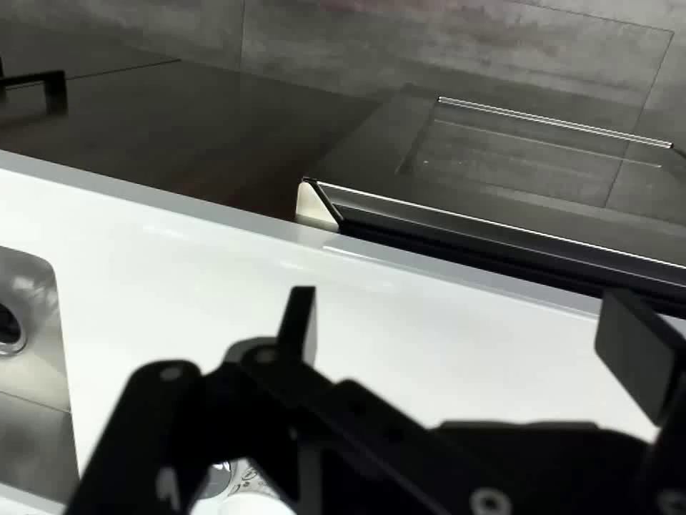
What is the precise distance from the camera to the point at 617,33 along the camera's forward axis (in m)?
1.058

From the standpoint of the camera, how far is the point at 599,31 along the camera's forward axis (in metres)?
1.062

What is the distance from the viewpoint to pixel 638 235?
47.3cm

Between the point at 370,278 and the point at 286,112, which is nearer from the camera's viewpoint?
the point at 370,278

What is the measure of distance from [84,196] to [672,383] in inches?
19.28

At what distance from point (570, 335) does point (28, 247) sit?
1.696 ft

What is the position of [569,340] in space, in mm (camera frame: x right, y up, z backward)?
(188, -69, -430)

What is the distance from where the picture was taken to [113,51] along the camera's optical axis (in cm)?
119.1

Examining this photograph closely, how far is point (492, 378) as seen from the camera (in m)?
0.464

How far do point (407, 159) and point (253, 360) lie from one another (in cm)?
50.7

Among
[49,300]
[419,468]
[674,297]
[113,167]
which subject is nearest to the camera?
[419,468]

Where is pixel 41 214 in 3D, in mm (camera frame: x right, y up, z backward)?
(-287, 41, -509)

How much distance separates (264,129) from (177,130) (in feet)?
0.461

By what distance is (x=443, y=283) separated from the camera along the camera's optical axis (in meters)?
0.436

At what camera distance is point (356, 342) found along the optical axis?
48.5 centimetres

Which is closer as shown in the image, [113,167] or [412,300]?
[412,300]

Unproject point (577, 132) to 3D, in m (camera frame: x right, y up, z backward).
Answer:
(0.459, 0.244, -1.013)

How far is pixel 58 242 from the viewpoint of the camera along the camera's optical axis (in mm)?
519

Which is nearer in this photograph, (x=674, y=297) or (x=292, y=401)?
(x=292, y=401)

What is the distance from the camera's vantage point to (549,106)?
1.131m

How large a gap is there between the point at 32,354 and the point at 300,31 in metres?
0.841

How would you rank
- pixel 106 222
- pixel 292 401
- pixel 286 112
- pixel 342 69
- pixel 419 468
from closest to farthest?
pixel 419 468 → pixel 292 401 → pixel 106 222 → pixel 286 112 → pixel 342 69

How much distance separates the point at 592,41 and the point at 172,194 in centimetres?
96.4
